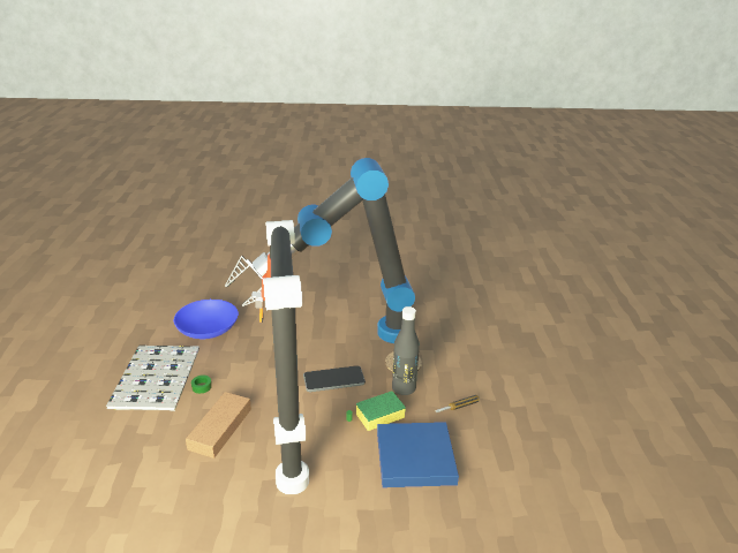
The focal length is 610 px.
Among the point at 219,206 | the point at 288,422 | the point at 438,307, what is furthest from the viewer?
the point at 219,206

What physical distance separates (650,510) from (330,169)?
1979 mm

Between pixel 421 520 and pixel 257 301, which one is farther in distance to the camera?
pixel 257 301

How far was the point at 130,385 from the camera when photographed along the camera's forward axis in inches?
59.11

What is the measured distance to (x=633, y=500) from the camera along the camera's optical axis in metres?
1.249

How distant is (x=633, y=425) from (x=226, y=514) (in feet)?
3.065

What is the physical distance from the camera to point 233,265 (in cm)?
203.2

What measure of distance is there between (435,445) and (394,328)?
1.385 feet

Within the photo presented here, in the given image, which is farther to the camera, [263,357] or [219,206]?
[219,206]

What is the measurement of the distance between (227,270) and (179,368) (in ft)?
1.679

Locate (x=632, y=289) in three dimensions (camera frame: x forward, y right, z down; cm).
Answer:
(195.5, 84.0, 4.2)

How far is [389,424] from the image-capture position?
4.525ft

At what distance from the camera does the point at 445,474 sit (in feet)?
4.138

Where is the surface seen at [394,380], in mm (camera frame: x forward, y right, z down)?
(1499, 63, 255)

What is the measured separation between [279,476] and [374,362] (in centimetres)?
45.8

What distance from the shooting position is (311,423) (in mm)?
1417

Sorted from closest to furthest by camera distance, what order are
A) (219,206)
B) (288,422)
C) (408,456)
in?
(288,422) < (408,456) < (219,206)

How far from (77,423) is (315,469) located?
0.565 m

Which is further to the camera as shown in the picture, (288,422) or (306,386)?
(306,386)

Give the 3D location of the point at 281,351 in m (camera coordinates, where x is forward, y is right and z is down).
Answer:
(1.045, -0.148, 0.129)

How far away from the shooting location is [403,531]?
117.5cm

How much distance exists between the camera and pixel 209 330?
5.620 feet

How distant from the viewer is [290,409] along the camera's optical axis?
113.1cm
